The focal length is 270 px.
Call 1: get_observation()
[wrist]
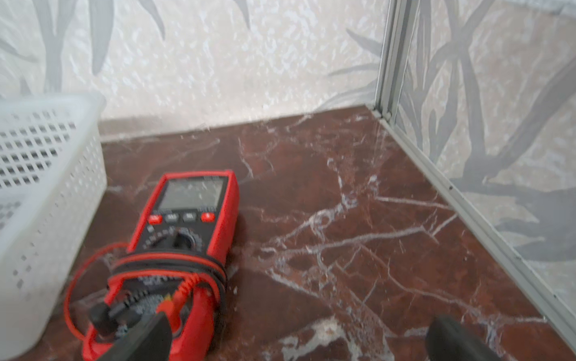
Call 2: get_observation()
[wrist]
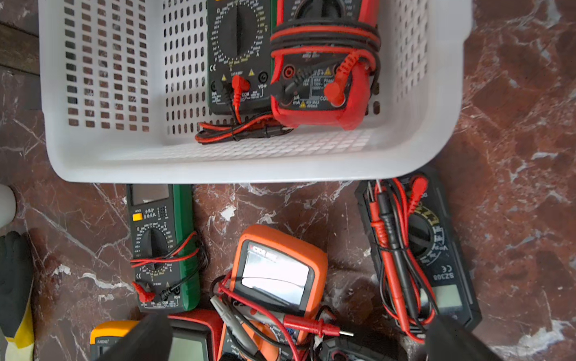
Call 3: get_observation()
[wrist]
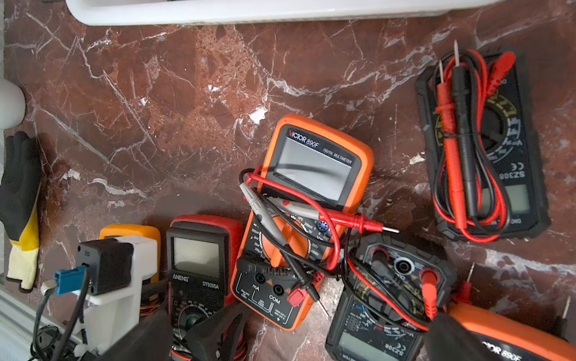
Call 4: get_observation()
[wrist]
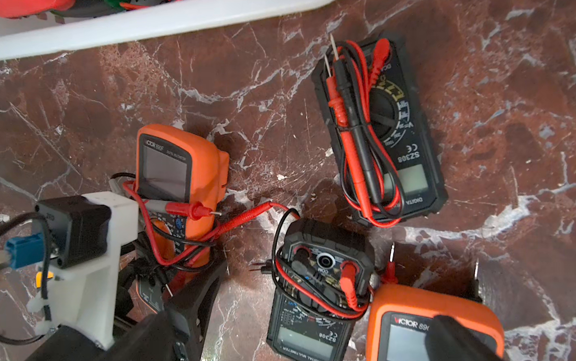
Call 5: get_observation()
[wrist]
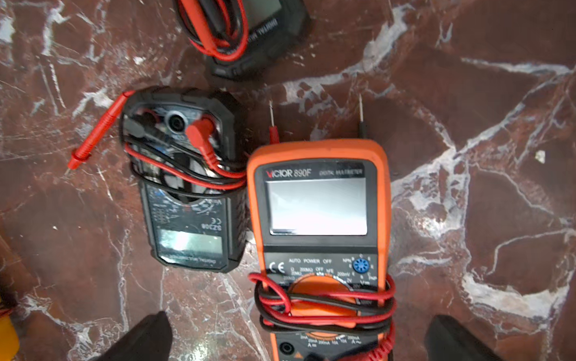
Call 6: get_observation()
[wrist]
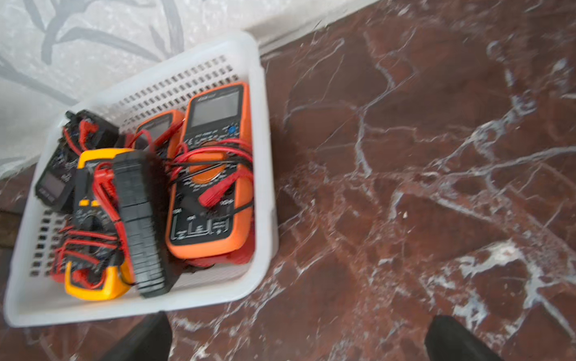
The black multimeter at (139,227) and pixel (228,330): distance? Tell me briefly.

165 millimeters or so.

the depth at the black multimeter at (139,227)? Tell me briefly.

That's 237 millimeters.

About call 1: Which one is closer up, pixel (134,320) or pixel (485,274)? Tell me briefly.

Pixel (134,320) is in front.

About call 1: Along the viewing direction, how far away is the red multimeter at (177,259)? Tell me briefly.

Somewhere near 207 millimeters.

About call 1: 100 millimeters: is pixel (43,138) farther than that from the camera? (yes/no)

Yes.

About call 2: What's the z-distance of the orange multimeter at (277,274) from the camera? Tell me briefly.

Maybe 236 millimeters.

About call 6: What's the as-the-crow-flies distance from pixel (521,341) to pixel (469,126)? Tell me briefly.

approx 184 millimeters

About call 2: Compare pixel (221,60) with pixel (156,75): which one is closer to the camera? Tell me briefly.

Pixel (221,60).

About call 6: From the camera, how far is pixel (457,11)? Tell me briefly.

Roughly 319 millimeters.

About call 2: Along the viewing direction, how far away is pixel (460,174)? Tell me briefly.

217 millimeters.

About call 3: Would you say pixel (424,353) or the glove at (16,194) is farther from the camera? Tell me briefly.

My answer is the glove at (16,194).

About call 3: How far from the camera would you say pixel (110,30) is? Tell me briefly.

That's 373 millimeters.

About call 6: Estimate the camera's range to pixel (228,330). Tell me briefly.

Roughly 329 millimeters from the viewpoint.

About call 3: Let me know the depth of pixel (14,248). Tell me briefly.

501 millimeters.

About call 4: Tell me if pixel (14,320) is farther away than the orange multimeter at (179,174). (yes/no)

Yes.

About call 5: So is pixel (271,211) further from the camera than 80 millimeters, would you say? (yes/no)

Yes.

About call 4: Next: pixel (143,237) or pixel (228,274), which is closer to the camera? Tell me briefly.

Should be pixel (143,237).

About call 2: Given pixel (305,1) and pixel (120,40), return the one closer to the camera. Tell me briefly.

Closer: pixel (305,1)

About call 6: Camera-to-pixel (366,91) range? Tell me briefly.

339 millimeters, roughly.

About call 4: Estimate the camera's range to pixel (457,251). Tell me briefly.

207 millimeters from the camera.

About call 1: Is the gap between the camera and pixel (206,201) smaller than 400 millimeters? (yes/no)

Yes.

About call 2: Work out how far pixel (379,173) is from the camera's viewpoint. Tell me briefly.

Approximately 143 millimeters.

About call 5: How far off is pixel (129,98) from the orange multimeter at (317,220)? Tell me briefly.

124 millimeters or so.

